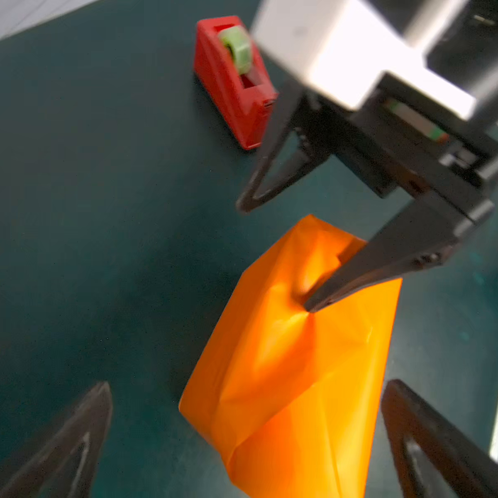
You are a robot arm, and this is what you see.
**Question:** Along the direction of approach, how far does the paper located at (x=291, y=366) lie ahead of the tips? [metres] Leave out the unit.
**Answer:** 0.035

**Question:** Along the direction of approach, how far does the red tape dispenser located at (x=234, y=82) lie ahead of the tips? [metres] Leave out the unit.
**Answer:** 0.311

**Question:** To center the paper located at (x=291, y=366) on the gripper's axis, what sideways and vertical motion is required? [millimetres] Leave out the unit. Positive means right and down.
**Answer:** [22, 25]

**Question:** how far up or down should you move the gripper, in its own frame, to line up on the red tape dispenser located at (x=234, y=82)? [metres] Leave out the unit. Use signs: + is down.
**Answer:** -0.098

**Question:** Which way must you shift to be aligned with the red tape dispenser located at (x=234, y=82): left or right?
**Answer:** left

